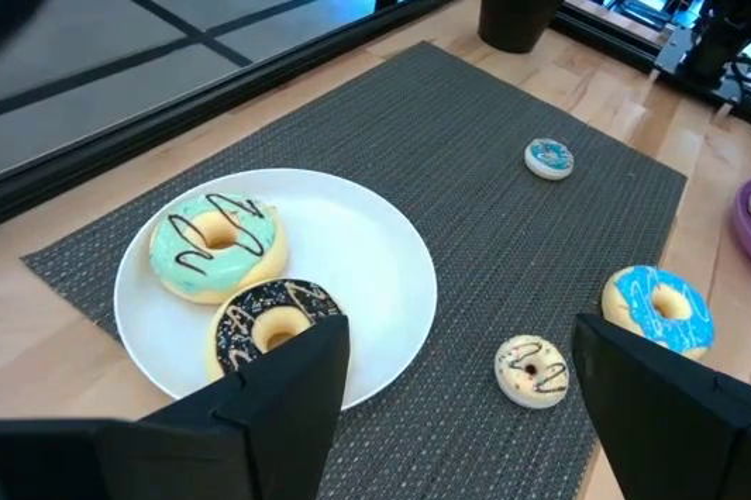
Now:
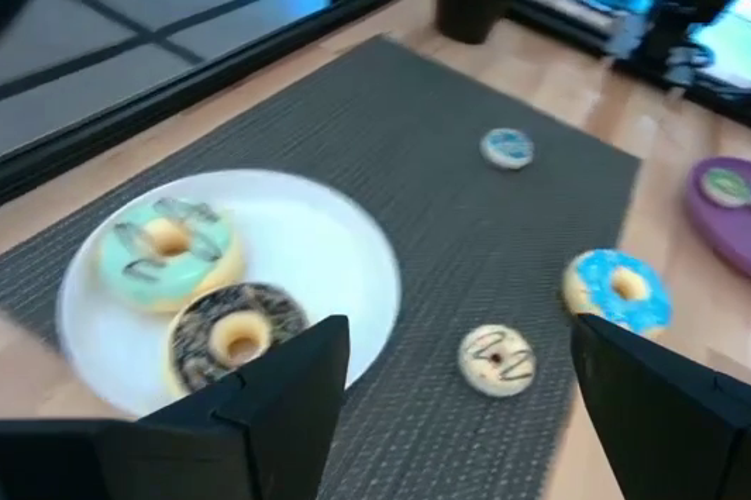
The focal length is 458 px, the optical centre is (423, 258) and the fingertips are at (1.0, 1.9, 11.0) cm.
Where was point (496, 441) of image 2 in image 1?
[527, 453]
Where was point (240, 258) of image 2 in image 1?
[283, 254]
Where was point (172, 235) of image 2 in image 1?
[220, 229]
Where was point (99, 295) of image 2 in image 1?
[149, 283]
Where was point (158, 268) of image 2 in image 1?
[205, 260]
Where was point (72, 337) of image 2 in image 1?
[122, 323]
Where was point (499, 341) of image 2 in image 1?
[535, 352]
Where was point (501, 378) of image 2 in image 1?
[536, 389]
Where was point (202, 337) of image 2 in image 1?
[244, 330]
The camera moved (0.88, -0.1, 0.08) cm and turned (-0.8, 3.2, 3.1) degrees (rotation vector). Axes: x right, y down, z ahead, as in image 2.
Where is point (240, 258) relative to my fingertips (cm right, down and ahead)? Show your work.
Same point in image 1: (283, 254)
Lens distortion: small
Corrected for the turn = (283, 254) rotated by (0.8, -3.2, -3.1) degrees = (254, 256)
Parallax in x = 254 − 240 = 14 px
Pixels from centre = 254 − 423 = -169 px
Depth = (focal length × move right − pixels from centre × move ahead) ÷ parallax = (458 × 0.88 − (-169) × 0.08) ÷ 14 = (403.04 − (-13.52)) ÷ 14 = 416.56 ÷ 14 = 29.8 cm
Right of the camera = (x − centre x) × depth ÷ focal length = (240 − 423) × 29.8 ÷ 458 = -11.9 cm
Down from the camera = (y − centre y) × depth ÷ focal length = (258 − 258) × 29.8 ÷ 458 = 0.0 cm
Offset = (right, down, depth) − fingertips = (-11.9, 0.0, 29.8) − (1.0, 1.9, 11.0) = (-12.9, -1.9, 18.8) cm
Between the fingers? no
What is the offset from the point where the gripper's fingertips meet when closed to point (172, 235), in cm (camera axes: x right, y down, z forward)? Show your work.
Same point in image 1: (220, 229)
Lens distortion: small
Corrected for the turn = (220, 229) rotated by (0.8, -3.2, -3.1) degrees = (187, 234)
Parallax in x = 187 − 172 = 15 px
Pixels from centre = 187 − 423 = -236 px
Depth = (focal length × move right − pixels from centre × move ahead) ÷ parallax = (458 × 0.88 − (-236) × 0.08) ÷ 15 = (403.04 − (-18.88)) ÷ 15 = 421.92 ÷ 15 = 28.1 cm
Right of the camera = (x − centre x) × depth ÷ focal length = (172 − 423) × 28.1 ÷ 458 = -15.4 cm
Down from the camera = (y − centre y) × depth ÷ focal length = (235 − 258) × 28.1 ÷ 458 = -1.4 cm
Offset = (right, down, depth) − fingertips = (-15.4, -1.4, 28.1) − (1.0, 1.9, 11.0) = (-16.4, -3.3, 17.1) cm
Between the fingers? no
